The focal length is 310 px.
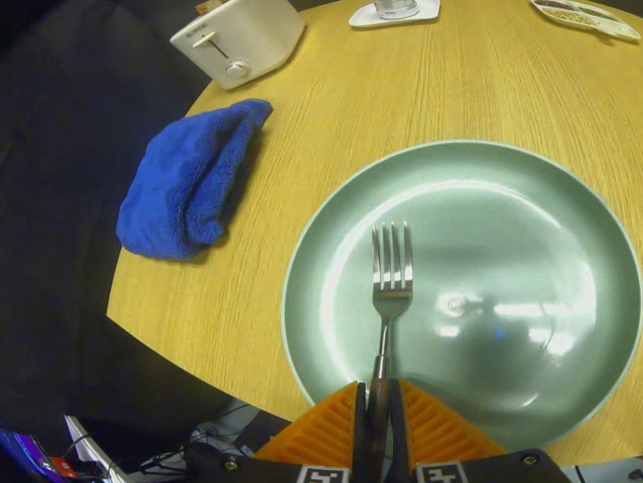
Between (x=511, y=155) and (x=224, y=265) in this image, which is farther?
(x=224, y=265)

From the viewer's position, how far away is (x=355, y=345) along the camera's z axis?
179 millimetres

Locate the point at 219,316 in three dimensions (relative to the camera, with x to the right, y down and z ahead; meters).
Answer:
(-0.095, 0.075, 0.261)

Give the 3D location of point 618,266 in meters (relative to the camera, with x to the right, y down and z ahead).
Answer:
(0.155, 0.011, 0.105)

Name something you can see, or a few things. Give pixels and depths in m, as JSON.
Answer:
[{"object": "round pale-green plate", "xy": [519, 198], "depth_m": 0.159}, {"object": "fork", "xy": [390, 277], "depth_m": 0.185}, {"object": "round light-wood worktop", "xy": [482, 77], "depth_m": 0.235}]

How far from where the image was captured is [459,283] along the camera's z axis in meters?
0.17

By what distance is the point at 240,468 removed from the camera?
0.06 m

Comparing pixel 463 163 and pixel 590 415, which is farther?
pixel 463 163

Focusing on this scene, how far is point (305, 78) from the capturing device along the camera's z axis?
37.1 cm

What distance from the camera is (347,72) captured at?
1.099 ft

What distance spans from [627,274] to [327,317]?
0.18 meters

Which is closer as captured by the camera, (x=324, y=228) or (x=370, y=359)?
(x=370, y=359)

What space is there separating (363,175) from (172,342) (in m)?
0.27

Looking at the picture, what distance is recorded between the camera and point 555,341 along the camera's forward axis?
12.2 centimetres

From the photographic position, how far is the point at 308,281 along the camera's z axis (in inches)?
7.79

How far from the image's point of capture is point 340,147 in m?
0.27

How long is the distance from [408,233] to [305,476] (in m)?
0.17

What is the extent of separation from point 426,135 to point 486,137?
5.1 centimetres
